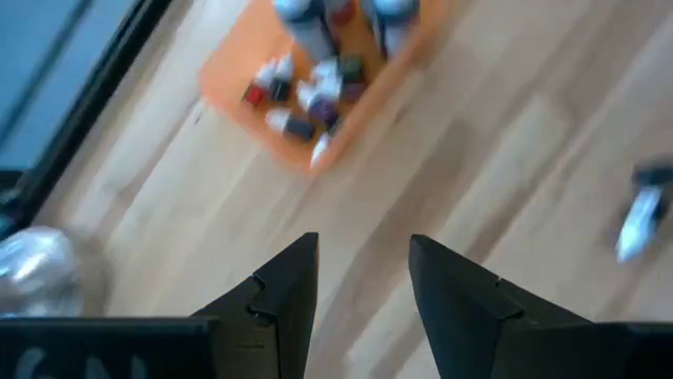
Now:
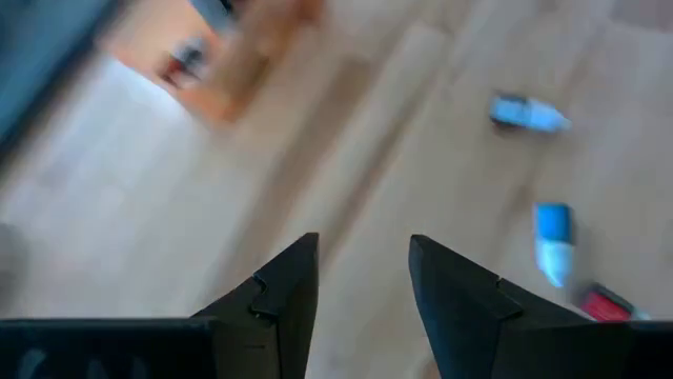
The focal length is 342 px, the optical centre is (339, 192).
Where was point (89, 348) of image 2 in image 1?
on the gripper
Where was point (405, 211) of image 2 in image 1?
hidden
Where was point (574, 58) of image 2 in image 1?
out of view
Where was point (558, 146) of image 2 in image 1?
[647, 251]
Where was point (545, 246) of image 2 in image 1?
hidden
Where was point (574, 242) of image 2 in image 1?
hidden
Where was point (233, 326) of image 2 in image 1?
on the gripper
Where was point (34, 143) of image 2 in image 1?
[87, 150]
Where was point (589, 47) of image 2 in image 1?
out of view
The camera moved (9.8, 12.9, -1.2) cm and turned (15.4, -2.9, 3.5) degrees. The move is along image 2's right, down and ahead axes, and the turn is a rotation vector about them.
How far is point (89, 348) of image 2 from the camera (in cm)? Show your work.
In image 1: it moves with the camera, so can't triangulate
Estimated depth ≈ 3.5 cm
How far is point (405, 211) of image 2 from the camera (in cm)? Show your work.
In image 1: hidden, so can't triangulate
Estimated depth ≈ 25.6 cm
